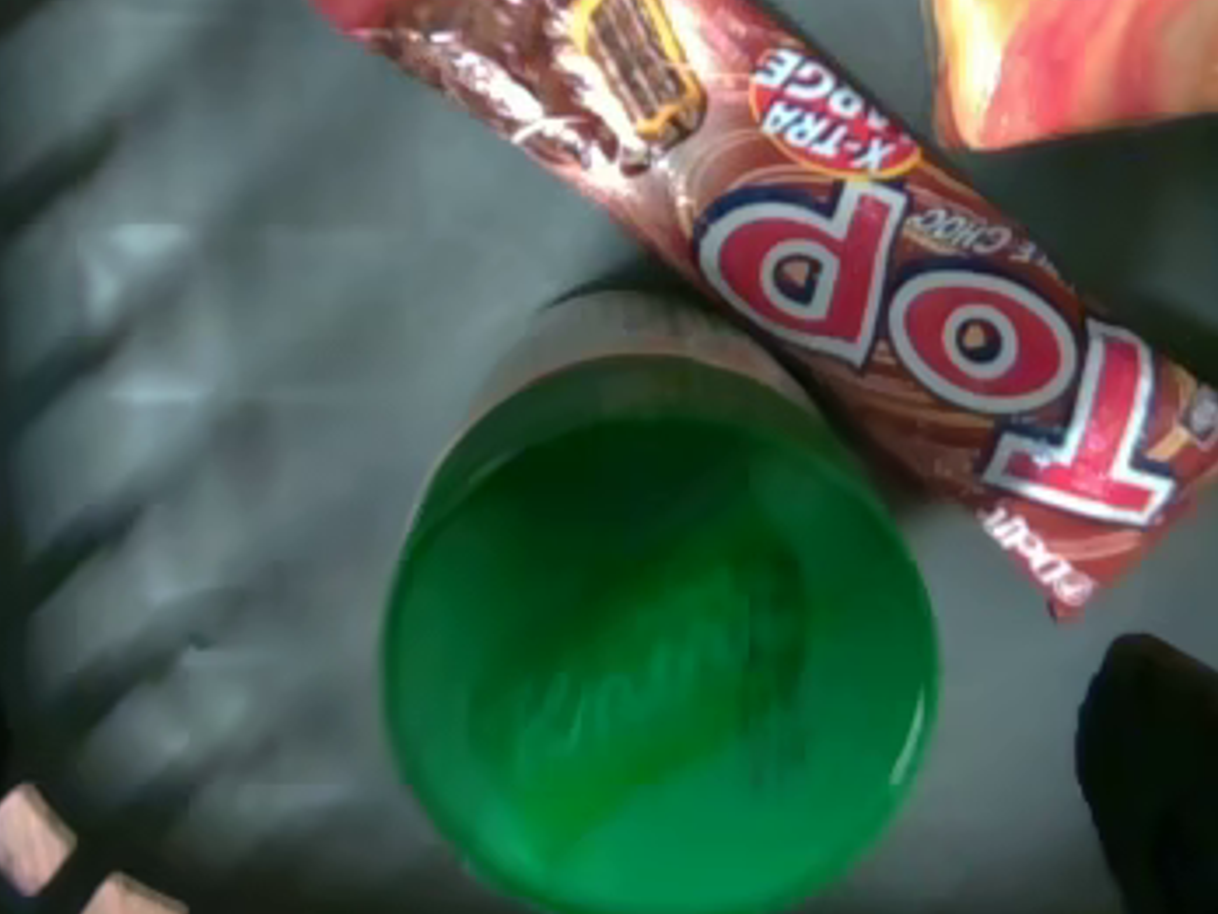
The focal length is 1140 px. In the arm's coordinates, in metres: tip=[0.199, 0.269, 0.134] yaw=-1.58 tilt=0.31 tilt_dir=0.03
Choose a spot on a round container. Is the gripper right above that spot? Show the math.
Round container: pixel (659, 628)
Where the gripper would land: (527, 555)
Gap right in the image ~ 0.014 m
Gap up in the image ~ -0.008 m
Image right, in the arm's axes = (cos(yaw), sin(yaw)) = (cos(-1.58), sin(-1.58)) = (-0.009, -1.000)
Image up, in the arm's axes = (-sin(yaw), cos(yaw)) = (1.000, -0.009)
Move = gap right * image right + gap up * image up = 0.014 * (-0.009, -1.000) + (-0.008) * (1.000, -0.009) = (-0.008, -0.014) m
New position = tip + move = (0.199, 0.269) + (-0.008, -0.014) = (0.191, 0.255) m
Distance to move = sqrt((-0.008)**2 + (-0.014)**2) = 0.016 m
Lined up (within 0.02 m)? 0.016 < 0.02, so yes
